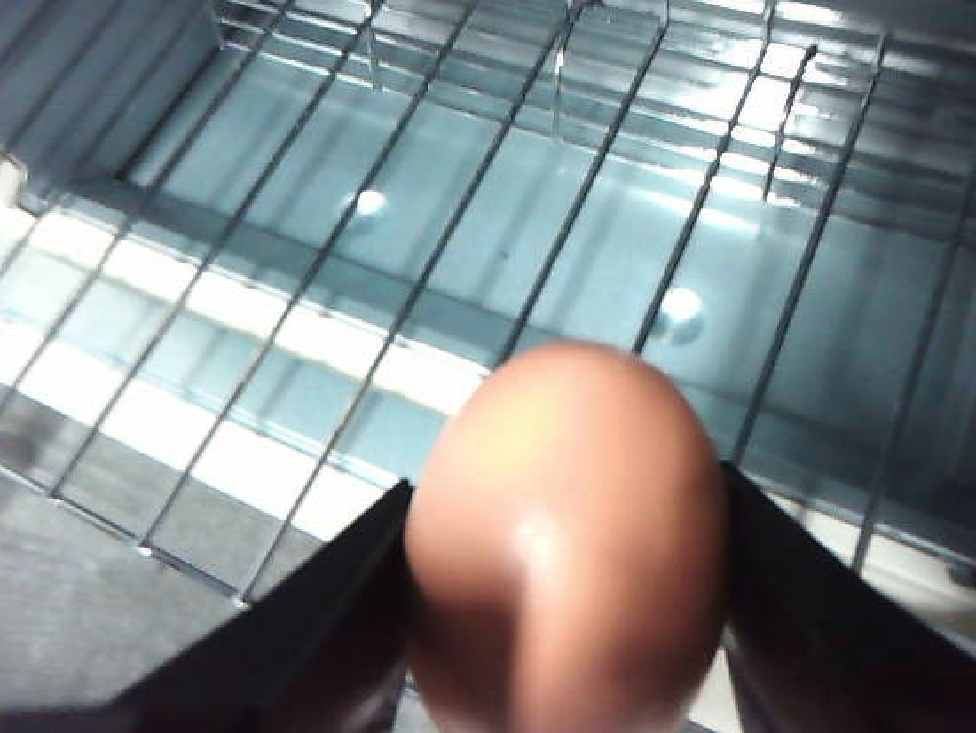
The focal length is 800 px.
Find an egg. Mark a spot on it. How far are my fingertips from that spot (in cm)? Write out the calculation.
Where the fingertips would meet: at (567, 496), depth ≈ 12.3 cm
Egg: at (568, 512), depth ≈ 8.9 cm
Ahead = object depth - fingertip depth = 8.9 - 12.3 = -3.4 cm
Right of the fingertips ≈ 0.0 cm
Down from the fingertips ≈ -0.7 cm
Straight-line distance = √(ahead² + right² + down²) = √((-3.4)² + 0.0² + (-0.7)²) = 3.5 cm
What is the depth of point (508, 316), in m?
0.232
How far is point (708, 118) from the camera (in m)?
0.237
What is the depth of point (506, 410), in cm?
9.9
